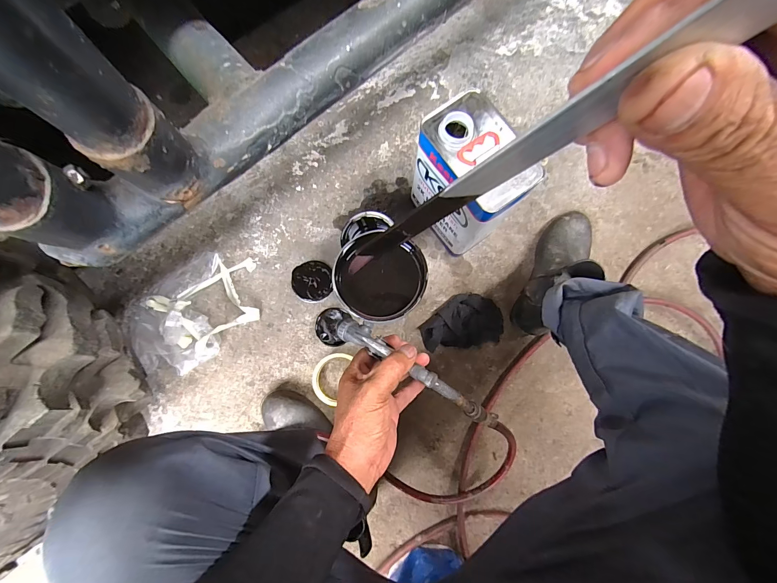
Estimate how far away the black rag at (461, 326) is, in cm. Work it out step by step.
Edges: (419, 331), (502, 314)
True size ~ 16.7 cm
Apparent size = sqrt((502 - 419)**2 + (331 - 314)**2) = 85 px
Focal length ~ 330 px
Depth = focal length * true size / apparent size = 330 * 16.7 / 85 = 64.8 cm
